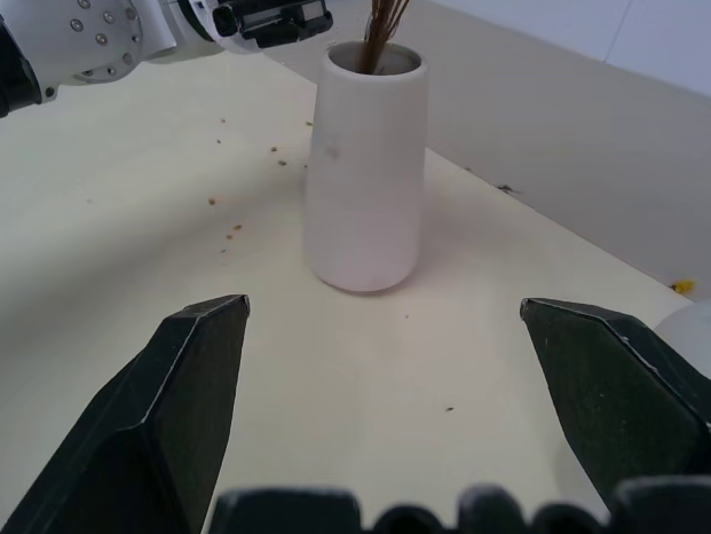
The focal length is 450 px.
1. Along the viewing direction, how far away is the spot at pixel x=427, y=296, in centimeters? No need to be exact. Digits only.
31
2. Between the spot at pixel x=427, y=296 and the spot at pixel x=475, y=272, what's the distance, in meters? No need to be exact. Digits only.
0.05
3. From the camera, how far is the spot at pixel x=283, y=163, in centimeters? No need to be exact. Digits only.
41
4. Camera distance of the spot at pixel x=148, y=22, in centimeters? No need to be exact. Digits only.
24
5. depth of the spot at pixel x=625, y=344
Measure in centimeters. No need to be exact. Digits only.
7
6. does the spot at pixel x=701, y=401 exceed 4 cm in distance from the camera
Yes
